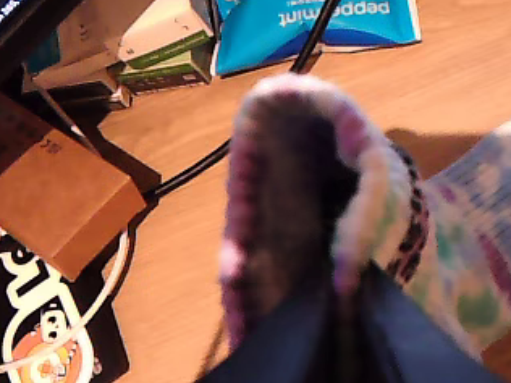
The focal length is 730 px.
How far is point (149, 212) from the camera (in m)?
0.402
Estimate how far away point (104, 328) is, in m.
0.372
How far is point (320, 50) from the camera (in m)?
0.412
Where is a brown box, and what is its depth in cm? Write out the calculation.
Location: (38, 183)
Opposite edges: (3, 225), (70, 138)
Span in pixels = sqrt((70 - 3)^2 + (225 - 138)^2) = 110 px
Actual span ≈ 5.2 cm
Distance from the camera = focal length * actual span / span in pixels = 730 * 5.2 / 110 = 34.5 cm
